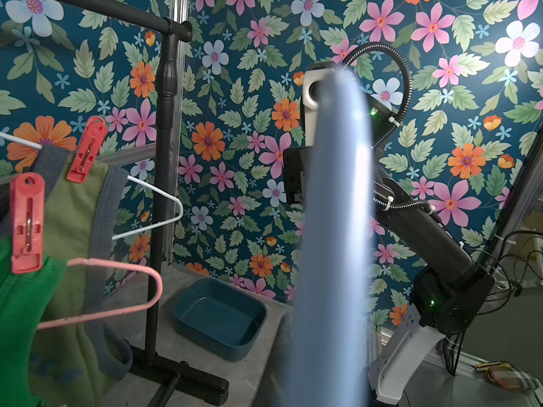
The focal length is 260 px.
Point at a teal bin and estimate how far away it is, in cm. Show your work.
Location: (220, 317)
Opposite edges: (181, 297), (255, 337)
Apparent span = sqrt((255 - 181)^2 + (337 - 297)^2) = 84 px
Actual span ≈ 24.7 cm
Depth = focal length * actual span / apparent span = 260 * 24.7 / 84 = 76.5 cm
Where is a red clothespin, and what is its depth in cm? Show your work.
Location: (96, 129)
Opposite edges: (75, 181), (101, 118)
Apparent span = sqrt((101 - 75)^2 + (181 - 118)^2) = 68 px
Actual span ≈ 6.1 cm
Depth = focal length * actual span / apparent span = 260 * 6.1 / 68 = 23.3 cm
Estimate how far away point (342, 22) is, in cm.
67.8
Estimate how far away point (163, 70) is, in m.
0.417
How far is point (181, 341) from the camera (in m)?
0.080
